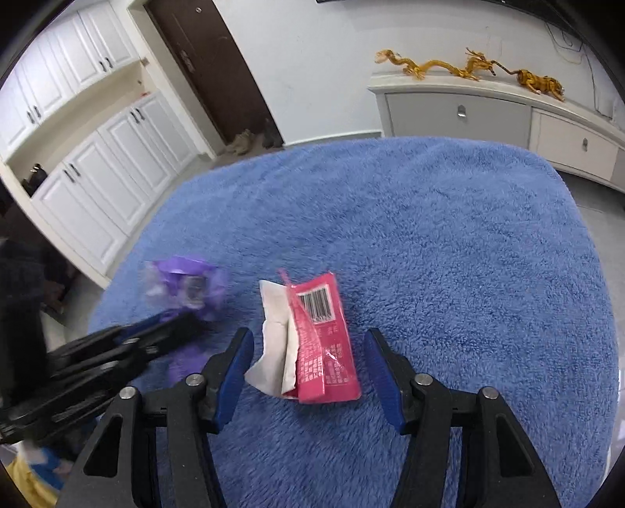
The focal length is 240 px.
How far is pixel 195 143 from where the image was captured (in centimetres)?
187.3

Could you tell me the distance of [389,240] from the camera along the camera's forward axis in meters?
0.157

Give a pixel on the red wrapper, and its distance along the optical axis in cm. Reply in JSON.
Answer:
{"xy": [324, 344], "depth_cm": 11.5}

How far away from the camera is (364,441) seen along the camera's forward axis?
0.093 m

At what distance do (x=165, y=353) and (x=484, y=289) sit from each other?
0.636ft

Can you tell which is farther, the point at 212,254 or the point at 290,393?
the point at 212,254

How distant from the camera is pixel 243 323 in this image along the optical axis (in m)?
0.160

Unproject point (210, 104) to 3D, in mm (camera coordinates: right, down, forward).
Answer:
(-905, -1542, 1685)

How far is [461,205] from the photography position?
150mm

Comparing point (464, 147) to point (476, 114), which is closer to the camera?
point (464, 147)

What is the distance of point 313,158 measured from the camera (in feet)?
0.837

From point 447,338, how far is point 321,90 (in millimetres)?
1246

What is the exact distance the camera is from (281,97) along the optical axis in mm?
1020

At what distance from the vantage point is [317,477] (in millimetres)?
88

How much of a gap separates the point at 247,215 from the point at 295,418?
7.50 inches

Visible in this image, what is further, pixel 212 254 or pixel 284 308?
pixel 212 254

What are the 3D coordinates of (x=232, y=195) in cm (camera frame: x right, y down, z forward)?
(-9.4, -9.4, 27.5)

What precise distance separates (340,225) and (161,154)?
6.984 ft
